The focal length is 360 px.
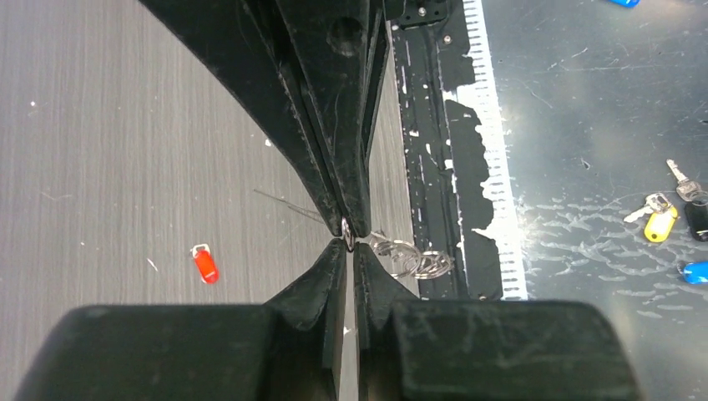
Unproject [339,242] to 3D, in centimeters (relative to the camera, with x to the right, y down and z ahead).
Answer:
(-0.5, 1.5, 13.2)

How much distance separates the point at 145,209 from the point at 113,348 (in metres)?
0.58

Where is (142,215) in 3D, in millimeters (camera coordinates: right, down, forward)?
(-313, 19, 531)

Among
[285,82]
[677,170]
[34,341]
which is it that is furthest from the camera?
[34,341]

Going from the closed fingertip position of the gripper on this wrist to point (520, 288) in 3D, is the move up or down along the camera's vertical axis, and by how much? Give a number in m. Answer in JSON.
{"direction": "down", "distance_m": 0.087}

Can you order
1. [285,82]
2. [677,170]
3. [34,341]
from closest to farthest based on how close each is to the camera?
[285,82]
[677,170]
[34,341]

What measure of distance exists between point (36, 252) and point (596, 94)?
2.733 feet

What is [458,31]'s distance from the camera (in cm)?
49.9

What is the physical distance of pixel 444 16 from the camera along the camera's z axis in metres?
0.50

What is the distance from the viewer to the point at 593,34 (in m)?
0.47

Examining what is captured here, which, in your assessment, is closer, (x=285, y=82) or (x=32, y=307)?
(x=285, y=82)

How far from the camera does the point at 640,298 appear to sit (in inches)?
16.33

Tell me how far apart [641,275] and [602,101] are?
8.60 inches

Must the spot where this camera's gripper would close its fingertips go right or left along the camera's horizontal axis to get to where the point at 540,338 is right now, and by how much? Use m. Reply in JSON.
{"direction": "right", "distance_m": 0.019}

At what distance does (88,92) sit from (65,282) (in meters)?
0.30

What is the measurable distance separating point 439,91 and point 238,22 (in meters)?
0.45

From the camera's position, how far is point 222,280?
0.50 m

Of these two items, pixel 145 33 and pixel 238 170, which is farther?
pixel 145 33

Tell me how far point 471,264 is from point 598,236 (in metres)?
0.15

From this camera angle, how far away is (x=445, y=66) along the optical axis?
494 mm

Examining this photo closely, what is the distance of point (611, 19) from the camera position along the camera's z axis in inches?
18.53

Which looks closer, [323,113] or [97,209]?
[323,113]

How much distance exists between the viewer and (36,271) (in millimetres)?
543

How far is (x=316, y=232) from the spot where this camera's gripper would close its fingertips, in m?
0.34

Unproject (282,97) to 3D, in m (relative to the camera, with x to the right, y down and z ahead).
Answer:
(-0.019, -0.028, 0.095)

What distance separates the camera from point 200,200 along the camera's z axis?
1.709ft

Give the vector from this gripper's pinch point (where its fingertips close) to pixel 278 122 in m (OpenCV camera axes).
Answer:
(-0.019, -0.040, -0.049)
